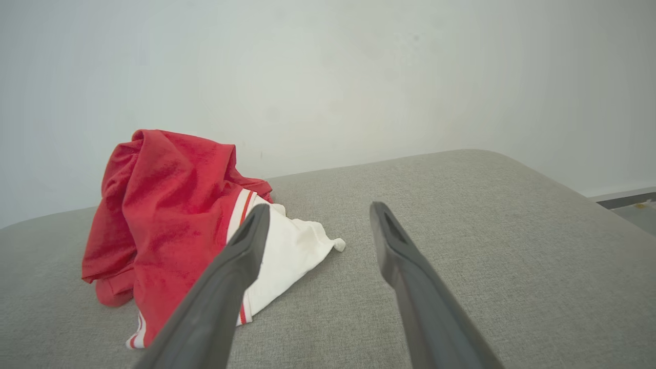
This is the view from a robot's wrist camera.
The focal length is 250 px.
The camera depth at the garment seen at <169, 220> is 22 centimetres.
Going straight from the garment seen at <169, 220> to pixel <275, 169> covers 44 centimetres.
As the crow flies, pixel <426, 351> to pixel <295, 218> is 28 centimetres.
